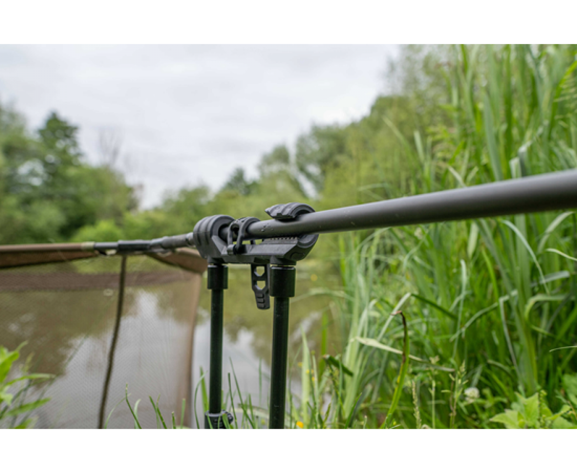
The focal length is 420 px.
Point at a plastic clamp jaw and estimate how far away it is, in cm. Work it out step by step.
Position in the image: (288, 210)
Endpoints: (266, 213), (313, 208)
Size in the image = sqrt((313 - 266)**2 + (213 - 208)**2) = 47 px
Actual size ~ 4.5 cm
Distance = focal length * actual size / size in the image = 420 * 4.5 / 47 = 40.2 cm
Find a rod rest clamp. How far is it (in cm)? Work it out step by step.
Position in the image: (253, 250)
Endpoints: (193, 242), (312, 247)
Size in the image = sqrt((312 - 193)**2 + (247 - 242)**2) = 119 px
Actual size ~ 13.4 cm
Distance = focal length * actual size / size in the image = 420 * 13.4 / 119 = 47.3 cm
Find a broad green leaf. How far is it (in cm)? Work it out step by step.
Position in the image: (403, 368)
Endpoints: (385, 420), (401, 311)
Size in the image = sqrt((401 - 385)**2 + (420 - 311)**2) = 110 px
Actual size ~ 15.5 cm
Distance = focal length * actual size / size in the image = 420 * 15.5 / 110 = 59.2 cm
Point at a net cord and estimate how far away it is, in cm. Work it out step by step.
Position in the image: (113, 342)
Endpoints: (100, 428), (126, 257)
Size in the image = sqrt((126 - 100)**2 + (428 - 257)**2) = 173 px
Actual size ~ 40.2 cm
Distance = focal length * actual size / size in the image = 420 * 40.2 / 173 = 97.6 cm
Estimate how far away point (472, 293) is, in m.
0.908
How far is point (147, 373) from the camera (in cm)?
99.5
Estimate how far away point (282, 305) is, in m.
0.427
